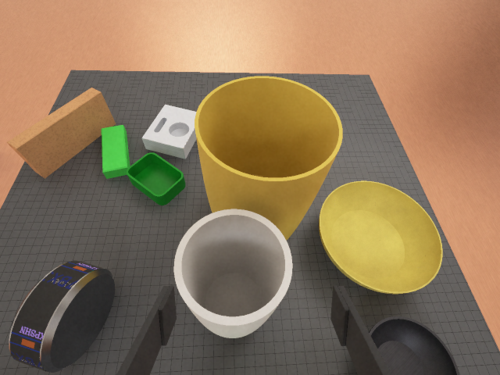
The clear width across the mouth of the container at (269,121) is 12 cm.
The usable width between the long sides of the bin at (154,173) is 4 cm.
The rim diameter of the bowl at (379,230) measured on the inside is 13 cm.
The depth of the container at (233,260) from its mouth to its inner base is 13 cm.
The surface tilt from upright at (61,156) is 0 deg.
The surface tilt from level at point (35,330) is 26 deg.
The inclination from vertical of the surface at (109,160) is 90 deg.
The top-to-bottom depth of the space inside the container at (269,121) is 15 cm.
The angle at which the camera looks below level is 56 deg.
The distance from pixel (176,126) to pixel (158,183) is 10 cm.
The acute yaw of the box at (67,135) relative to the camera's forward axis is 27 deg.
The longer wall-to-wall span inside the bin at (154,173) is 6 cm.
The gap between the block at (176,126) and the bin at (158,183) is 2 cm.
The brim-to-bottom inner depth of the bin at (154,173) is 2 cm.
